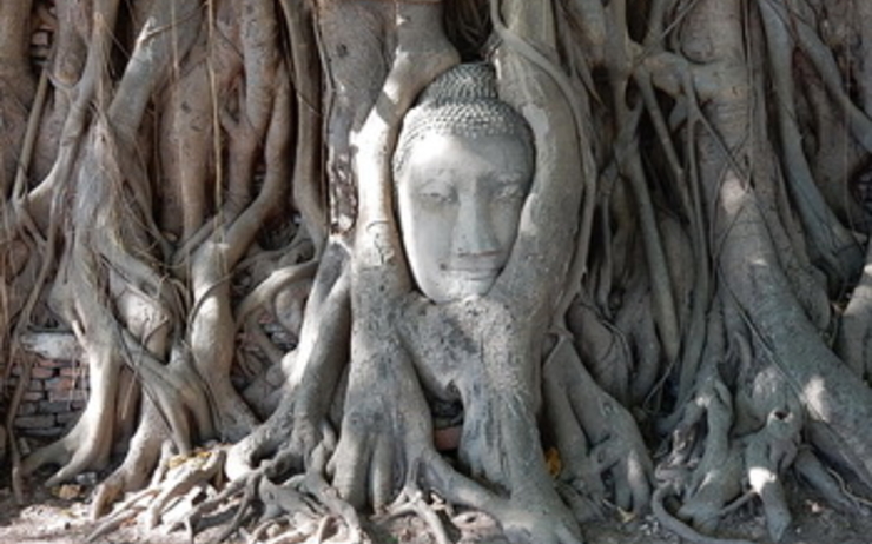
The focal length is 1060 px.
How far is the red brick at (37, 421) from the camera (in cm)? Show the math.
Edge pixels: (15, 422), (55, 421)
Physical size ≈ 17.7 cm
Size in pixels = sqrt((55 - 15)^2 + (422 - 421)^2) = 40 px
Distance = focal length * physical size / size in pixels = 1060 * 17.7 / 40 = 469.1 cm
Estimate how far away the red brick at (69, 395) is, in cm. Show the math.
Edge pixels: (47, 395), (87, 395)
Physical size ≈ 17.4 cm
Size in pixels = 87 - 47 = 40 px
Distance = focal length * physical size / size in pixels = 1060 * 17.4 / 40 = 461.1 cm
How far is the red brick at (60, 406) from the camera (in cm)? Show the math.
Edge pixels: (39, 407), (81, 406)
Physical size ≈ 18.7 cm
Size in pixels = sqrt((81 - 39)^2 + (407 - 406)^2) = 42 px
Distance = focal length * physical size / size in pixels = 1060 * 18.7 / 42 = 472.0 cm
